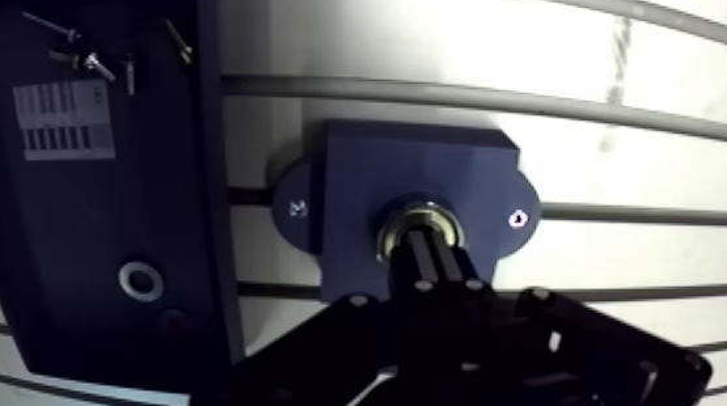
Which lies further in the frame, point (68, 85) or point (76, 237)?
point (76, 237)

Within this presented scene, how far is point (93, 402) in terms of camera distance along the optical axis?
276 mm

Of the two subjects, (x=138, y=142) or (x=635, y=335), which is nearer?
(x=635, y=335)

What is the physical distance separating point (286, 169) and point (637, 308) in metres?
0.21

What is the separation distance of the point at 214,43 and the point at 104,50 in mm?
54

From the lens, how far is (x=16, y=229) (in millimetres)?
207

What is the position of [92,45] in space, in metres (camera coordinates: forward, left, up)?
(0.177, 0.110, 0.065)

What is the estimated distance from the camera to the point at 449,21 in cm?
18.8

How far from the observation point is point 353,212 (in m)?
0.20

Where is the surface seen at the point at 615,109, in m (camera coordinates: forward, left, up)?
(0.211, -0.118, 0.043)

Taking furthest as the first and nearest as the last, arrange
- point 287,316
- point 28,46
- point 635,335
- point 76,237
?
point 287,316
point 76,237
point 28,46
point 635,335

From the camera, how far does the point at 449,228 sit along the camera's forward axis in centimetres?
19.1

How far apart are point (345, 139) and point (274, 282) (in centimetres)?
8.9

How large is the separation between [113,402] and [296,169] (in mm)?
207

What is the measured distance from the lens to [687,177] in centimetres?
22.3

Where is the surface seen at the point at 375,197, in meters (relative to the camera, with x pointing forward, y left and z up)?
(0.193, -0.004, 0.002)

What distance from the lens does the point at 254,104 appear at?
200mm

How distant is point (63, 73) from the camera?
0.592ft

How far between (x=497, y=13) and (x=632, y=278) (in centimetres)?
16.3

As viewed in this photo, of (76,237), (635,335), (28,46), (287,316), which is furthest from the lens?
(287,316)

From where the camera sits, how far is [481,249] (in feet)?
0.67

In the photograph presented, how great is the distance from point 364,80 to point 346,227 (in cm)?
6.0

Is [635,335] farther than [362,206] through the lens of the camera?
No
